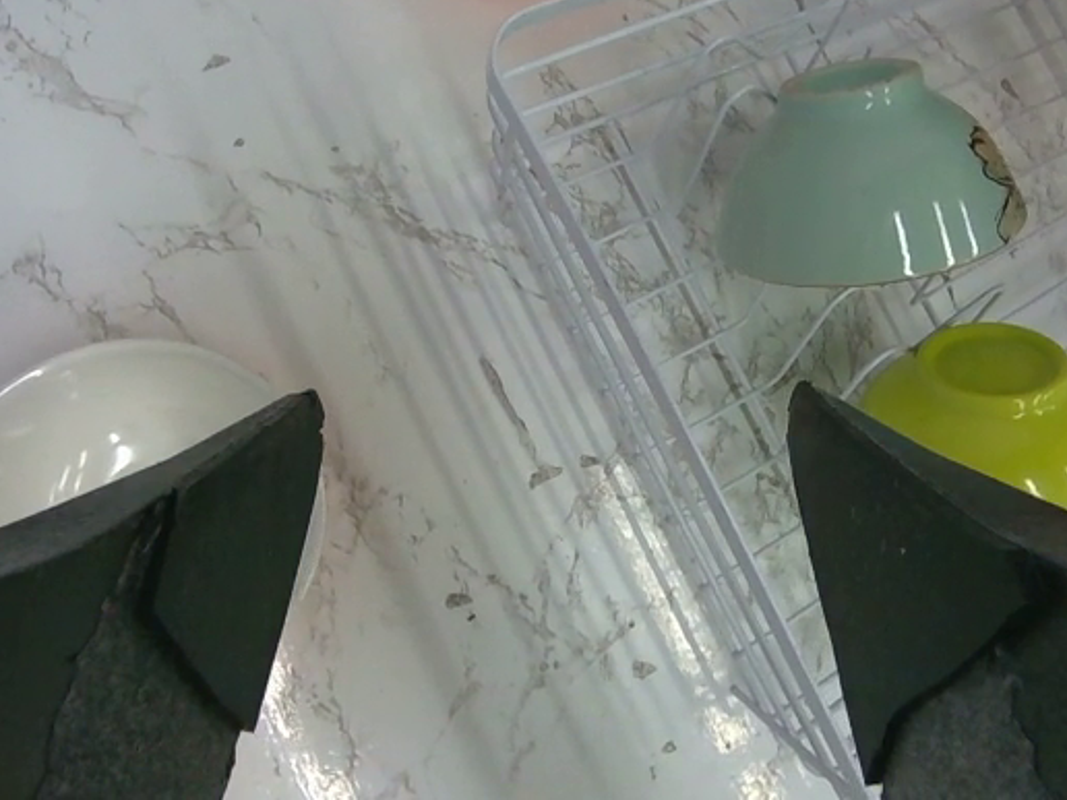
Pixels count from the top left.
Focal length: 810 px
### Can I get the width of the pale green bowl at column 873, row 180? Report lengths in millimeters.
Probably around 98 mm.

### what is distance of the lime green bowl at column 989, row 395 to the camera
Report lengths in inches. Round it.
Estimated at 11 in.

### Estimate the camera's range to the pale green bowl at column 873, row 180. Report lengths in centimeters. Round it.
28 cm or so.

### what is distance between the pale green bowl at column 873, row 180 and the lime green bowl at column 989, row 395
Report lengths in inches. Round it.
I get 3 in.

